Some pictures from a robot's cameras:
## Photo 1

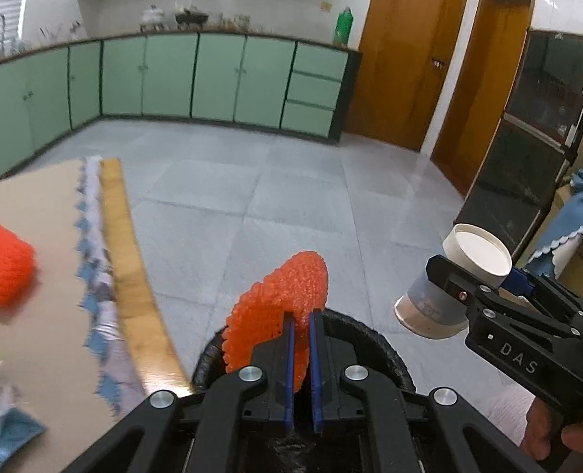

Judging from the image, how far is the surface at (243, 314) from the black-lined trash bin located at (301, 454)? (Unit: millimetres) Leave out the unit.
505
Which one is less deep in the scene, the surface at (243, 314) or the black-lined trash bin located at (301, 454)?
surface at (243, 314)
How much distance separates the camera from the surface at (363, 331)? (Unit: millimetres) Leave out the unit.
456
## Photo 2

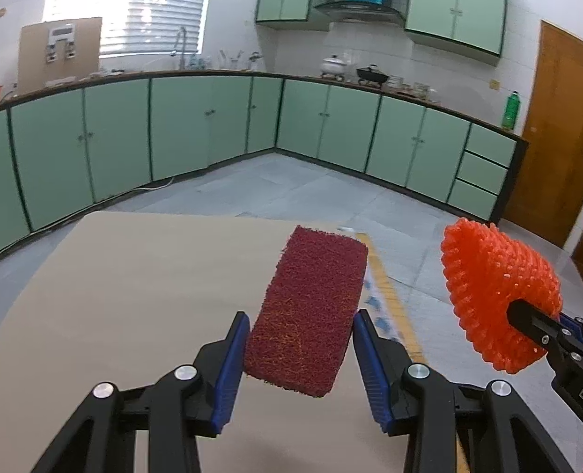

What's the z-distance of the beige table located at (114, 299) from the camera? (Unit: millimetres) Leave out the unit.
307
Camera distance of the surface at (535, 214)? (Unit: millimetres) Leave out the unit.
1924
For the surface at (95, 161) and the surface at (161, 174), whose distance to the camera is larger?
surface at (161, 174)
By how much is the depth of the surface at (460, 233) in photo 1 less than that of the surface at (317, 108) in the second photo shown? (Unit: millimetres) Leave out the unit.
2115
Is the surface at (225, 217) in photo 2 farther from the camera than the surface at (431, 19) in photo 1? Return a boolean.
False
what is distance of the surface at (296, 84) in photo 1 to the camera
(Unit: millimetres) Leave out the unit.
1838
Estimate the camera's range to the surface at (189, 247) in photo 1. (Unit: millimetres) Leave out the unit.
980
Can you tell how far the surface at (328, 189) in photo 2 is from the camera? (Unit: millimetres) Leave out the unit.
2047
